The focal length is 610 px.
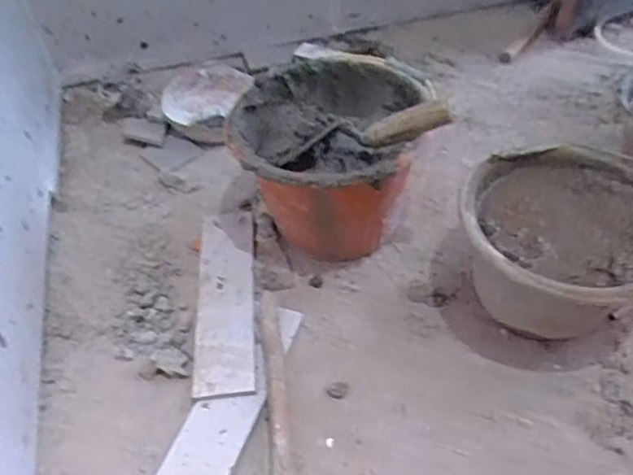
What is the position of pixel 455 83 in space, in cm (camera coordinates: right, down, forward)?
(29.3, -32.6, 128.5)

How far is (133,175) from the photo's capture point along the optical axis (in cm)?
106.2

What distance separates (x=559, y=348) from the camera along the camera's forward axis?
774 millimetres

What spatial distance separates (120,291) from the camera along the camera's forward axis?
873 mm

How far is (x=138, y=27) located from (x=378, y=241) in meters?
0.700

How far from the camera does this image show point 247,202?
97.9 centimetres

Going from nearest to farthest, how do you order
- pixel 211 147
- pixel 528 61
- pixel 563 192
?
pixel 563 192 → pixel 211 147 → pixel 528 61

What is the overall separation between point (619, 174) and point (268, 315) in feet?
1.646

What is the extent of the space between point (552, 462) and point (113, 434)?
51.3 centimetres

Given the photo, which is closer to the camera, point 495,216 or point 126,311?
point 495,216

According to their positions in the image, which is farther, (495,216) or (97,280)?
(97,280)

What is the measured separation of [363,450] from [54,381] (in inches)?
15.76

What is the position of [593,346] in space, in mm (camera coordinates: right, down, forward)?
(355, 140, 780)

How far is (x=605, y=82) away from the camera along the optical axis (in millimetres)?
1249

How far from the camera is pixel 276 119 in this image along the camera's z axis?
877 millimetres

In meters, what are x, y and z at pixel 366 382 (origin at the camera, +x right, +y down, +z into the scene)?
(0.062, 0.180, 0.755)

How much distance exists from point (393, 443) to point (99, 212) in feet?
1.958

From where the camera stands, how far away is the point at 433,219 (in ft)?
3.117

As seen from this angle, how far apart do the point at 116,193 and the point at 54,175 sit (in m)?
0.107

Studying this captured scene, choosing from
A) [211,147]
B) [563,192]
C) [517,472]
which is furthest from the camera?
[211,147]

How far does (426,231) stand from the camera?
3.050ft

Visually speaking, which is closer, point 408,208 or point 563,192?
point 563,192

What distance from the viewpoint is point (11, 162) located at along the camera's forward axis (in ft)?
2.730
